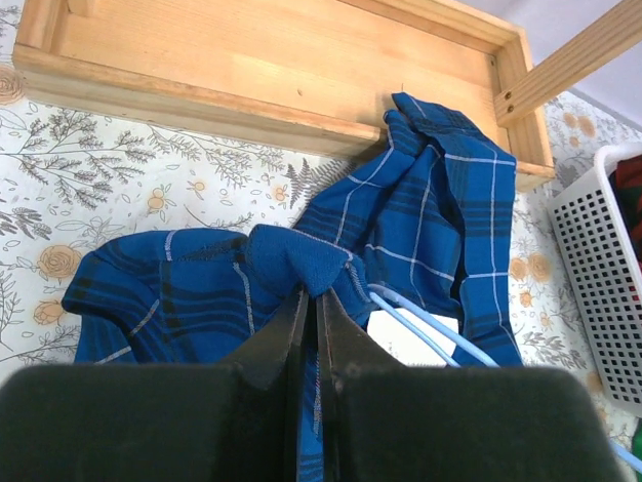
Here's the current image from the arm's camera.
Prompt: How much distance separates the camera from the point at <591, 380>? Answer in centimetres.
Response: Approx. 50.0 centimetres

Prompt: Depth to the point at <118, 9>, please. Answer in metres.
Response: Approx. 0.382 metres

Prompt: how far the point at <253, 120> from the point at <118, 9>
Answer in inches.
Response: Approx. 6.9 inches

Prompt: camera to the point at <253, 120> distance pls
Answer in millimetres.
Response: Approx. 366 millimetres

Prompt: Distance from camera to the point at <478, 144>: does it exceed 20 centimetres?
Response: Yes

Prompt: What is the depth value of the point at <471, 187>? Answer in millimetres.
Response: Approx. 431 millimetres

